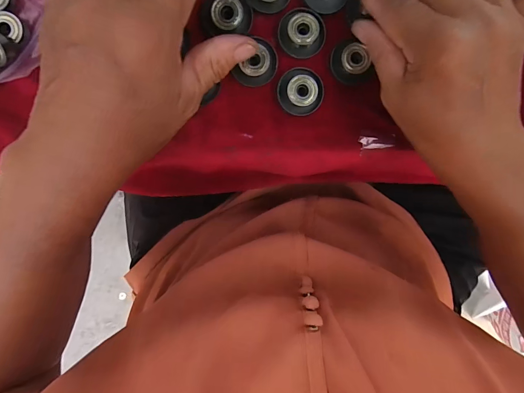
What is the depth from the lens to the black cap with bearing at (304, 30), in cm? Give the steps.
Edge pixels: (301, 8), (301, 59)
Real span across the line of sight ~ 3.4 cm
Apparent span = 59 - 8 = 51 px
Focal length ~ 310 px
Distance = focal length * real span / apparent span = 310 * 3.4 / 51 = 20.7 cm
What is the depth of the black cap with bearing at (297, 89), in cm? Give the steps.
Edge pixels: (300, 68), (300, 116)
Real span across the line of sight ~ 3.4 cm
Apparent span = 116 - 68 = 48 px
Distance = focal length * real span / apparent span = 310 * 3.4 / 48 = 22.0 cm
